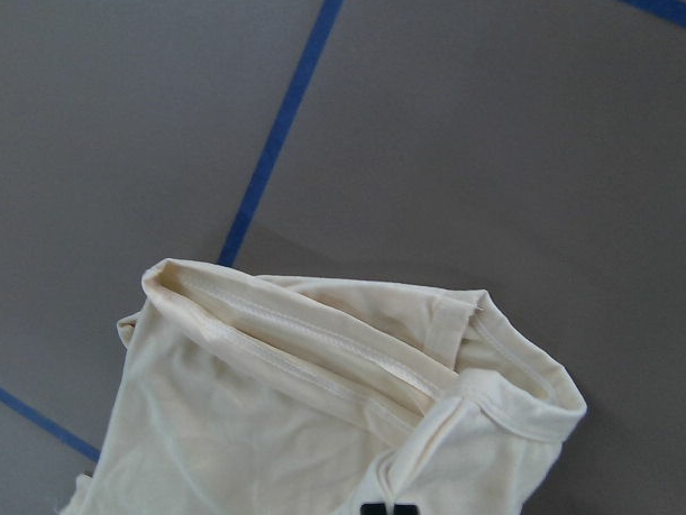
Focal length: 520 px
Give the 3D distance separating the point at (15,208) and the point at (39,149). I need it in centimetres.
4.5
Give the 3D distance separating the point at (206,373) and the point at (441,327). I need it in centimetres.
14.0
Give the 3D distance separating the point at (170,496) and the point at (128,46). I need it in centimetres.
27.6
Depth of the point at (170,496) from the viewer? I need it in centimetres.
32.1
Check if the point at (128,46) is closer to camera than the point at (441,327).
No
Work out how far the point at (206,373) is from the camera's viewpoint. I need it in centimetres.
30.6
